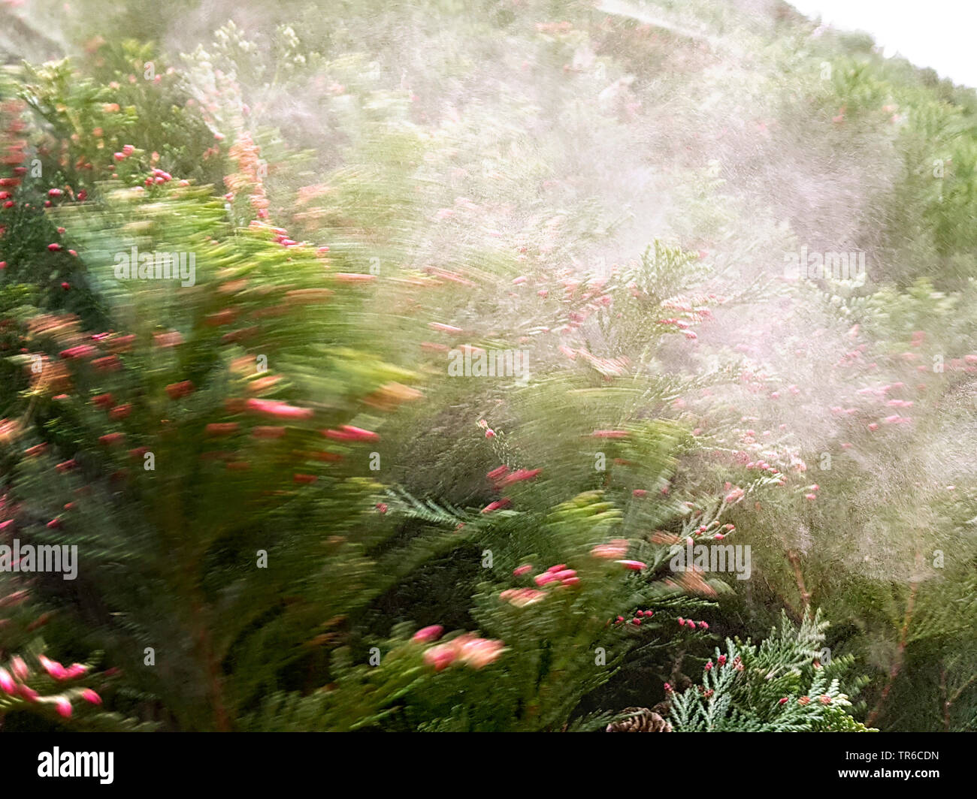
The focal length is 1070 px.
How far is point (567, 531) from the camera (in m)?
0.173
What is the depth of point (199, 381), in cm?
14.7
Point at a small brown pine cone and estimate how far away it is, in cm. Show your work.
Position in the image: (639, 722)
Edge pixels: (606, 726), (667, 722)
Size in pixels = √((667 - 606)² + (726 - 722)²) = 61 px
Actual size ≈ 1.2 cm
Depth = focal length × actual size / size in pixels = 1070 × 1.2 / 61 = 21.0 cm
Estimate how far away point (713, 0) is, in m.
0.267
